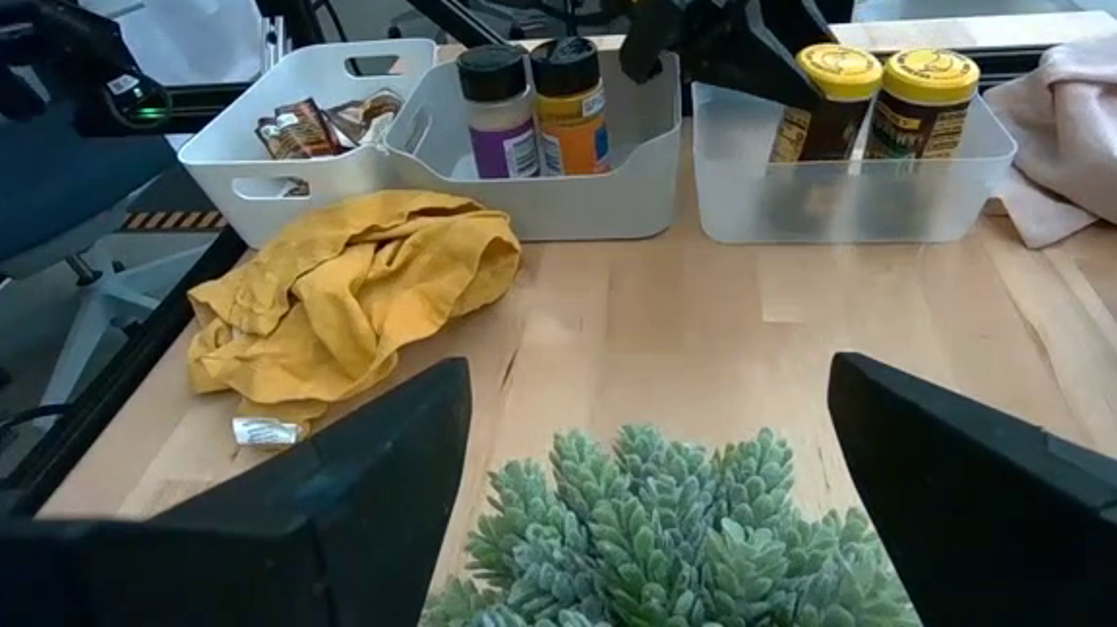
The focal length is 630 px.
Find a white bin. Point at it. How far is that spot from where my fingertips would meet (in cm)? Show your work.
Where the fingertips would meet: pixel (648, 385), depth ≈ 10.9 cm
White bin: pixel (846, 200), depth ≈ 38.4 cm
Forward = object depth − fingertip depth = 38.4 − 10.9 = 27.5 cm
Right of the fingertips ≈ 14.7 cm
Down from the fingertips ≈ -6.6 cm
Distance = √(forward² + right² + down²) = √(27.5² + 14.7² + (-6.6)²) = 31.9 cm
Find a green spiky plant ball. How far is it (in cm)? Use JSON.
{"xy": [664, 540], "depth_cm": 14.4}
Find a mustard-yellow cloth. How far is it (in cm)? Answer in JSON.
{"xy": [393, 260], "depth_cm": 37.1}
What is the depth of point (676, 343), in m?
0.363
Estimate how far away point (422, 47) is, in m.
0.565
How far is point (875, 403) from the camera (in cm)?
9.2
